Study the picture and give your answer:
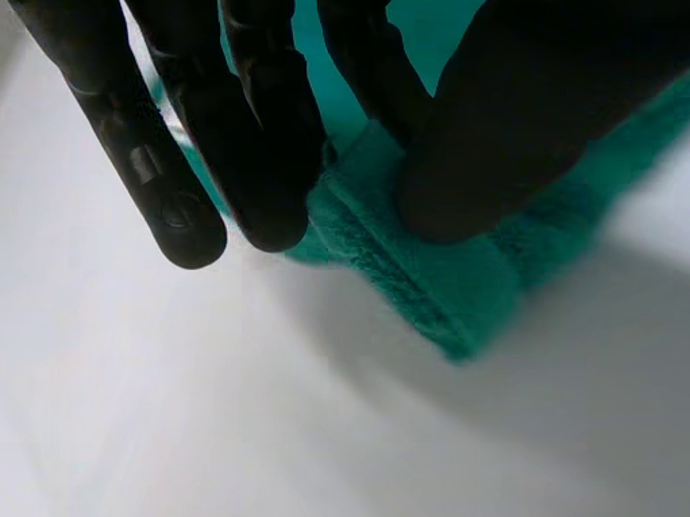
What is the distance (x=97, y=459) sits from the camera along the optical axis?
27.4 centimetres

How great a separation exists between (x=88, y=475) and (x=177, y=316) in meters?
0.098

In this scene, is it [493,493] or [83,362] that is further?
[83,362]

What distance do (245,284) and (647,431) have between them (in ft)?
0.556

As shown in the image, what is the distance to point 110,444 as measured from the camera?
27.1 cm

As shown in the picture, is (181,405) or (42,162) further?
(42,162)

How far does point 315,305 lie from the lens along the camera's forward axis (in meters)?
0.221

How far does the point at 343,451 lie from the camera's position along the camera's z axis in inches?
7.59

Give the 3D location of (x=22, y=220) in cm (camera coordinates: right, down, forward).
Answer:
(-27.7, -3.2, 44.4)

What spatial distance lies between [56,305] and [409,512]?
0.289 metres

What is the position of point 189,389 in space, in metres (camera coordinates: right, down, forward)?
(-0.074, 0.062, 0.249)

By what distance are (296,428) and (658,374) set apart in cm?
12.7

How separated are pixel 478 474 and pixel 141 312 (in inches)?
8.00

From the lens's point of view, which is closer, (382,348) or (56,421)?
(382,348)

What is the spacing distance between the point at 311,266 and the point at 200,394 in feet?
0.265

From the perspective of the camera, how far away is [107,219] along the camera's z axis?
1.145 feet

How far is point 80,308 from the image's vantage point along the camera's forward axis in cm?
33.3

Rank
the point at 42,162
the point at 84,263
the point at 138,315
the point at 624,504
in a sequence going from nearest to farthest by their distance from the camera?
the point at 624,504 → the point at 138,315 → the point at 84,263 → the point at 42,162

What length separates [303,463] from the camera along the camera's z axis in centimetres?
20.1

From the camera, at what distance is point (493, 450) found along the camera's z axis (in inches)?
6.41

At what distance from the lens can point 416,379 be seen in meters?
0.187

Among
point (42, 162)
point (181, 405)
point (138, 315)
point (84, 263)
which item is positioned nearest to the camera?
point (181, 405)

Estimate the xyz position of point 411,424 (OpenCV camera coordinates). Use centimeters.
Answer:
(2.2, 5.7, 18.2)
